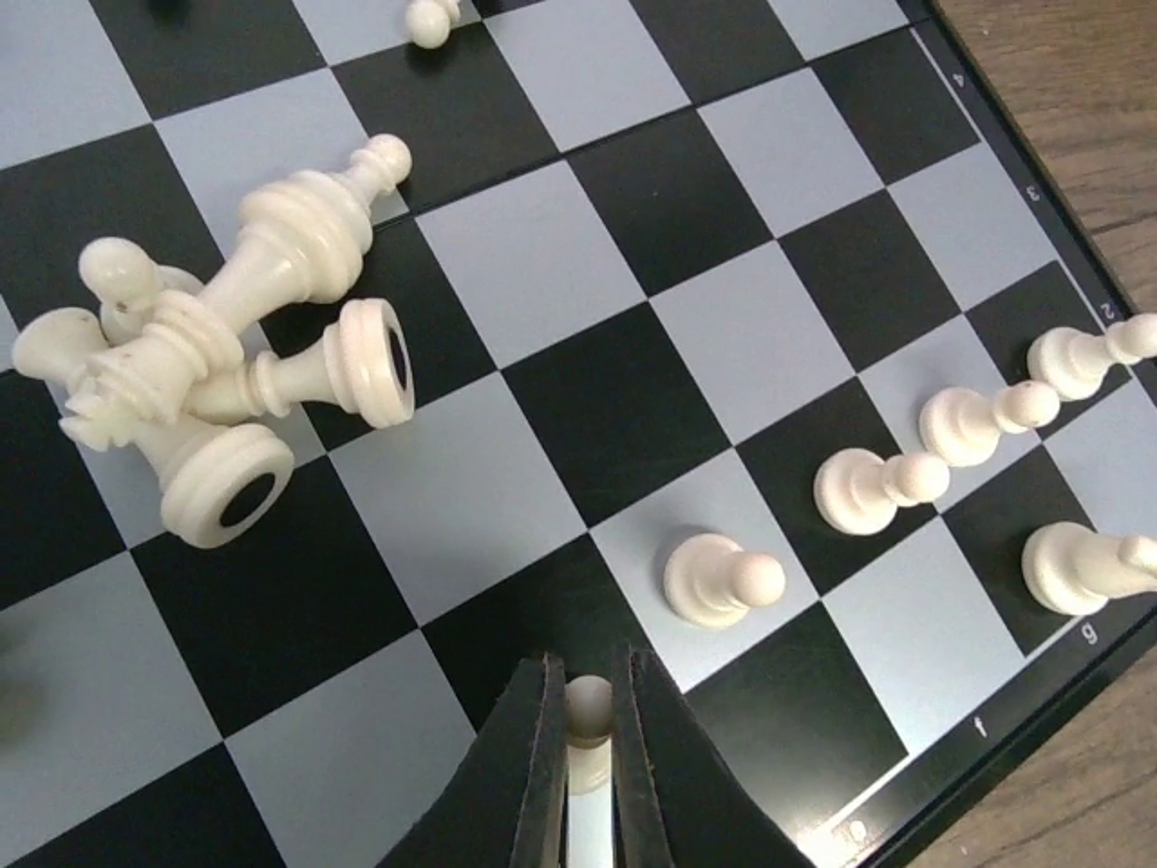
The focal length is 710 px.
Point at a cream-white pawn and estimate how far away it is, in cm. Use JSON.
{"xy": [1078, 568], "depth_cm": 13.0}
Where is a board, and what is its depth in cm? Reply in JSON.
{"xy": [689, 252], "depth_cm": 13.7}
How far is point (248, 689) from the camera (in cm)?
10.5
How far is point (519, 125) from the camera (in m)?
0.14
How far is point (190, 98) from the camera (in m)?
0.12
